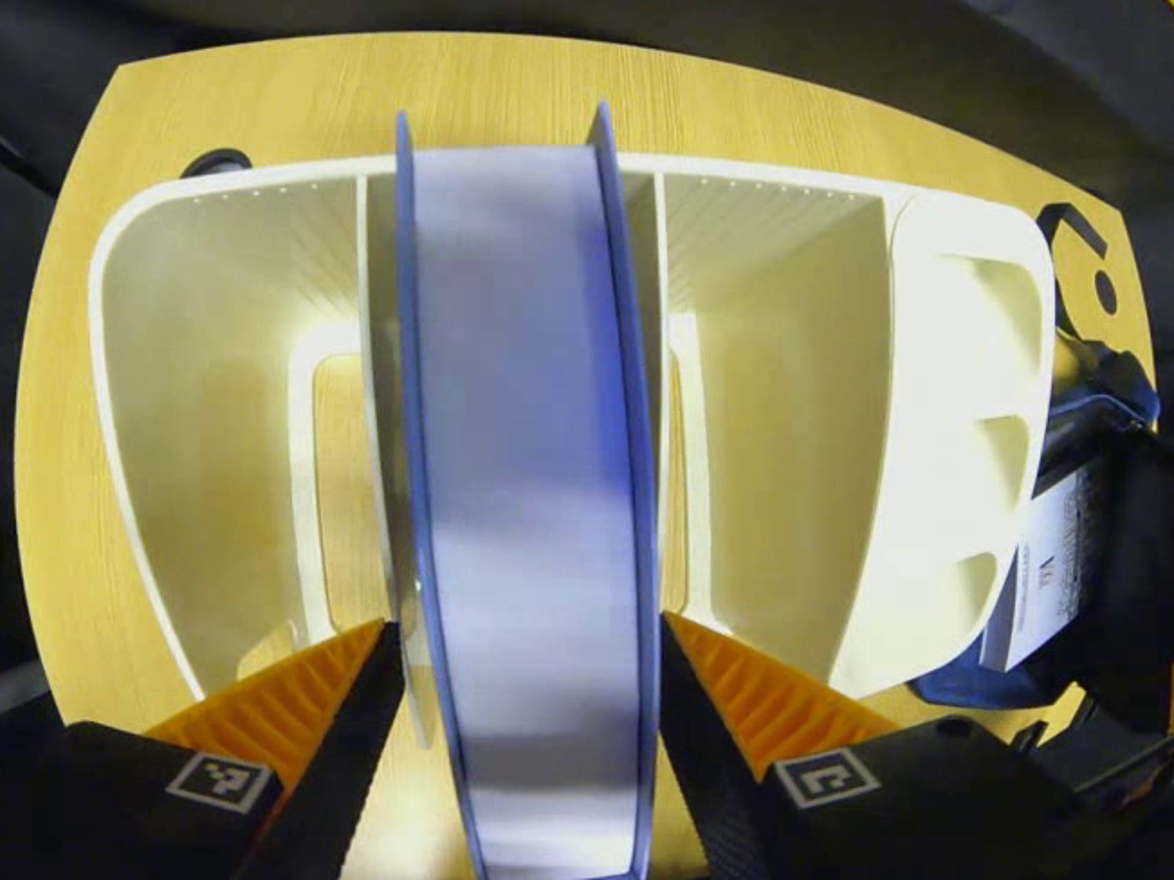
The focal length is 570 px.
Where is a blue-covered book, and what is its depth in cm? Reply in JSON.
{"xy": [529, 518], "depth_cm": 11.5}
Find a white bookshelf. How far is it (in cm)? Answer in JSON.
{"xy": [794, 462], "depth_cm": 22.2}
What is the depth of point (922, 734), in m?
0.062
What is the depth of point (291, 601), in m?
0.271
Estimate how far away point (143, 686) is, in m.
0.281
